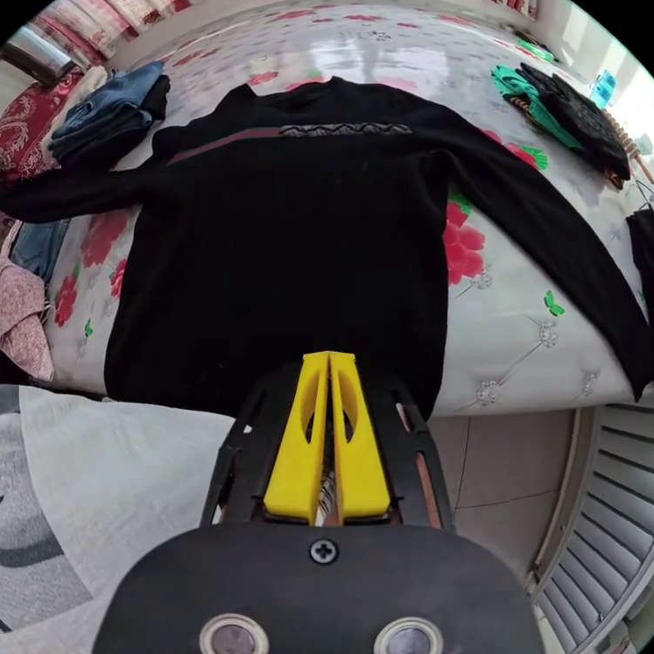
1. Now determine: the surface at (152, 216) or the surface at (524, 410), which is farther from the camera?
The surface at (152, 216)
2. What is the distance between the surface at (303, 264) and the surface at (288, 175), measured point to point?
15.8 cm
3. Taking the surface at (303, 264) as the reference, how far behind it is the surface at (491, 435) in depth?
69.6 cm
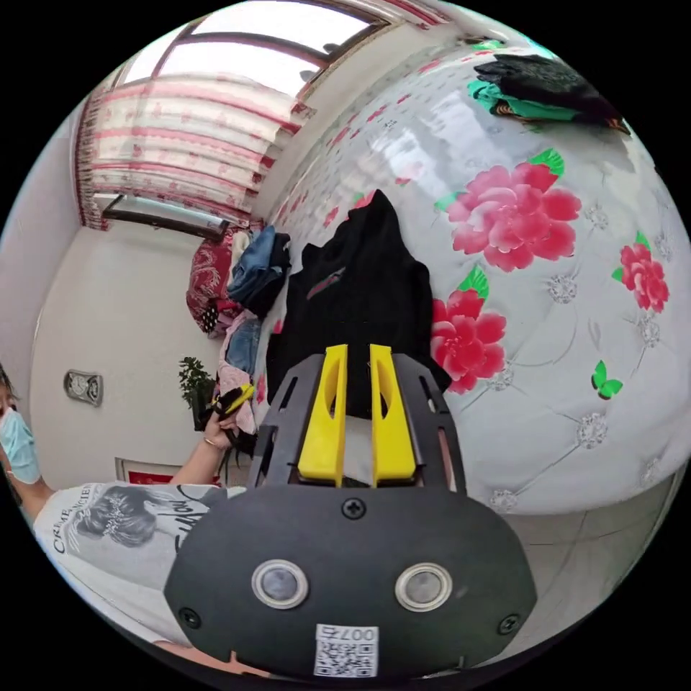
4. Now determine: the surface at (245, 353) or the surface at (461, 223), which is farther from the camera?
The surface at (245, 353)
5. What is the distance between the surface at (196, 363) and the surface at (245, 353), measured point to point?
85.7 cm
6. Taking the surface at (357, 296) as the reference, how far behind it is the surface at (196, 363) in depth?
106.2 cm
